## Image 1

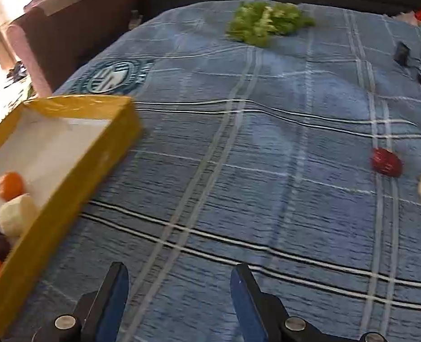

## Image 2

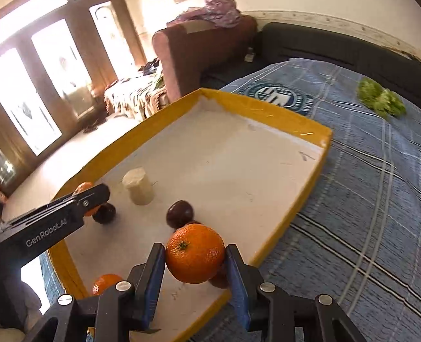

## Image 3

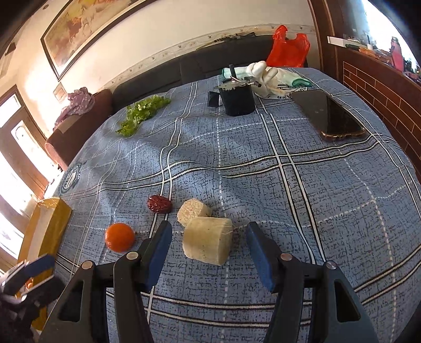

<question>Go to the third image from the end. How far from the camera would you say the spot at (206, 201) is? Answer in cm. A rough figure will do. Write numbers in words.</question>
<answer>twenty-two centimetres</answer>
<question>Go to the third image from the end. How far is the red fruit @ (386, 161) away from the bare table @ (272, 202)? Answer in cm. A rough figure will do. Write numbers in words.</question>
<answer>eleven centimetres</answer>
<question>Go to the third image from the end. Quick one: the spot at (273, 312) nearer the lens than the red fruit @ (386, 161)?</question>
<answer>yes</answer>
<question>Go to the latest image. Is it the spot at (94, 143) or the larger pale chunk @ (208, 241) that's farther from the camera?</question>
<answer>the spot at (94, 143)</answer>
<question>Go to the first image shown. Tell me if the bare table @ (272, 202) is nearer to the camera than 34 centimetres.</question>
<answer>yes</answer>
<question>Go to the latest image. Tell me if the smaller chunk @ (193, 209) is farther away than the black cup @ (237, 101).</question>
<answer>no</answer>
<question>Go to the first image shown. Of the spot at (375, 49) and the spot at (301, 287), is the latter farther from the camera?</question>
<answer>no</answer>
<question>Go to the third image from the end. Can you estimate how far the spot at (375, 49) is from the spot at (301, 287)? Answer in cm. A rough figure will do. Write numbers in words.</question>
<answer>thirty-nine centimetres</answer>
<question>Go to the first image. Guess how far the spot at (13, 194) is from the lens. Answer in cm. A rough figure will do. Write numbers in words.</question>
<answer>twenty-five centimetres</answer>
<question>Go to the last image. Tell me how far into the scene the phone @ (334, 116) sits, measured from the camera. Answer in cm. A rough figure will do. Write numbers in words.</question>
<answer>sixteen centimetres</answer>
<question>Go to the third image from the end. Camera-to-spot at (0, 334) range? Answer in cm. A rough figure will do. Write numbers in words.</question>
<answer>fourteen centimetres</answer>
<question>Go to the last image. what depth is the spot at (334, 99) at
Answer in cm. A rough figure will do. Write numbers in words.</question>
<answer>twenty centimetres</answer>
